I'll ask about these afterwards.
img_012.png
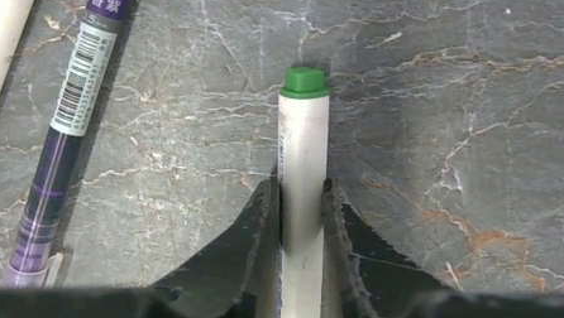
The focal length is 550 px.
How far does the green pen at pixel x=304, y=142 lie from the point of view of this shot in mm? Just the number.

137

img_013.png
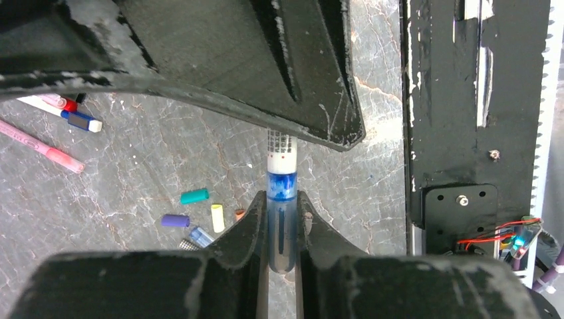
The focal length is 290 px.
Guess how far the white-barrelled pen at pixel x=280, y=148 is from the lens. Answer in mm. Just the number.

103

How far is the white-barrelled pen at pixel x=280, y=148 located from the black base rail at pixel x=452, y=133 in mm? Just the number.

241

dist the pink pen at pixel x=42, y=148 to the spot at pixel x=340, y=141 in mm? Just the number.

359

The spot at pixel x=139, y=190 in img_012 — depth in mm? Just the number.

160

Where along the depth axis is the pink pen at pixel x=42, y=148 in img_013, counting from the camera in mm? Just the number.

317

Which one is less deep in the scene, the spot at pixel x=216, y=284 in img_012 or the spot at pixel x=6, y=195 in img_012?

spot at pixel x=216, y=284 in img_012

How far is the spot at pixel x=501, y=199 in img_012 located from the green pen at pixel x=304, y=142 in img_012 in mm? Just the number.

58

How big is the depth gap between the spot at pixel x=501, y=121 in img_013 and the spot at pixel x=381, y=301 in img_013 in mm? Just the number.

238

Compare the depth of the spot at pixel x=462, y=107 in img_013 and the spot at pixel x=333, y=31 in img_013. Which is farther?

spot at pixel x=462, y=107 in img_013

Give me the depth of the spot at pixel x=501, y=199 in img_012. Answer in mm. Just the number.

149

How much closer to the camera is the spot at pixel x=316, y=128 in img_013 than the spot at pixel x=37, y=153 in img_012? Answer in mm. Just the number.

62

